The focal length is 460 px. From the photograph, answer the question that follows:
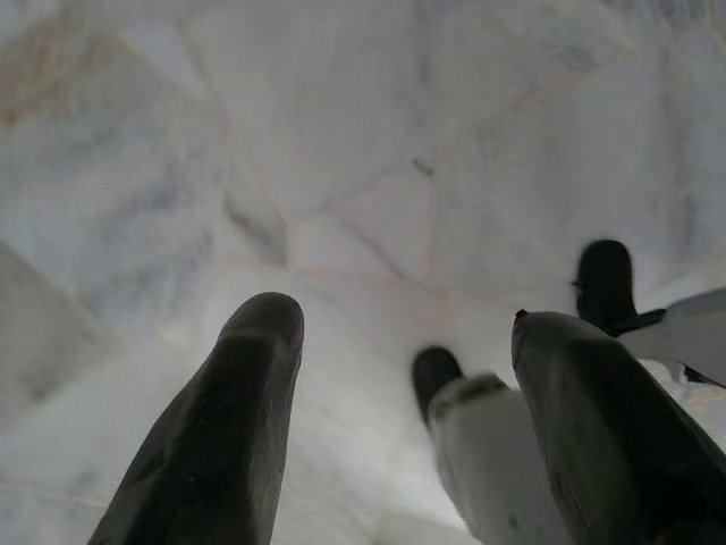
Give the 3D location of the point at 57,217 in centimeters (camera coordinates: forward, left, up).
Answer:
(62.2, 42.4, 7.4)

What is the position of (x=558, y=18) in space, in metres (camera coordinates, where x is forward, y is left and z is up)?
(0.616, -0.262, 0.344)

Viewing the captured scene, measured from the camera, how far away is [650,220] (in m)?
0.62

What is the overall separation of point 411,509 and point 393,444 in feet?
0.31

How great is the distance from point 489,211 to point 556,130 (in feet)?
0.47

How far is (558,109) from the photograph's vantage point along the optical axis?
61.8cm

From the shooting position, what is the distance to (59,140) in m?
0.62

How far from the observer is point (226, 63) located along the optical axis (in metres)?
0.62

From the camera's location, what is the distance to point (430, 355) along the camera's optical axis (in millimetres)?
619

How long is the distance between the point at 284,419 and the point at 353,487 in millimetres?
611

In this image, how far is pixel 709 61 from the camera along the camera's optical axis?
618 millimetres

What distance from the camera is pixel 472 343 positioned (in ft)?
2.05

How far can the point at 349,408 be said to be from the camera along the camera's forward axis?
627 mm

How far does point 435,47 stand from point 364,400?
1.609 ft

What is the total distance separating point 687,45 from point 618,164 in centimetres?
18.5

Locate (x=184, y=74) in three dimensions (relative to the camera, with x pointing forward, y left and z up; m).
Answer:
(0.617, 0.247, 0.268)

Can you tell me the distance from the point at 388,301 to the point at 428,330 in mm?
68

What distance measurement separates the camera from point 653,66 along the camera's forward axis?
618mm
